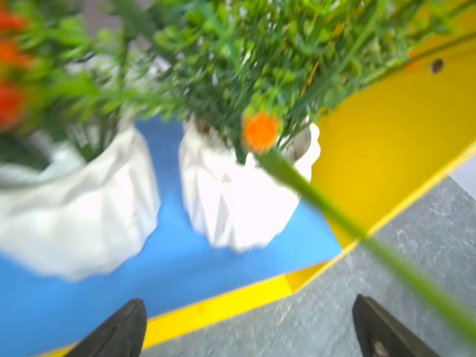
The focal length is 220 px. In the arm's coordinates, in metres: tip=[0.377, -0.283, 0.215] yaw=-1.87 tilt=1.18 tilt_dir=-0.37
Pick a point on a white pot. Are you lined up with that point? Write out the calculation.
White pot: pixel (239, 206)
Going straight down, the gripper lands at: (214, 355)
Offset right in the image ~ -0.003 m
Offset up in the image ~ 0.054 m
Image right, in the arm's axes = (cos(yaw), sin(yaw)) = (cos(-1.87), sin(-1.87)) = (-0.295, -0.956)
Image up, in the arm's axes = (-sin(yaw), cos(yaw)) = (0.956, -0.295)
Move = offset right * image right + offset up * image up = -0.003 * (-0.295, -0.956) + 0.054 * (0.956, -0.295) = (0.053, -0.013) m
New position = tip + move = (0.377, -0.283) + (0.053, -0.013) = (0.430, -0.296) m
Length of the move = sqrt(0.053**2 + (-0.013)**2) = 0.055 m
Lined up (within 0.02 m)? 0.055 >= 0.02, so no
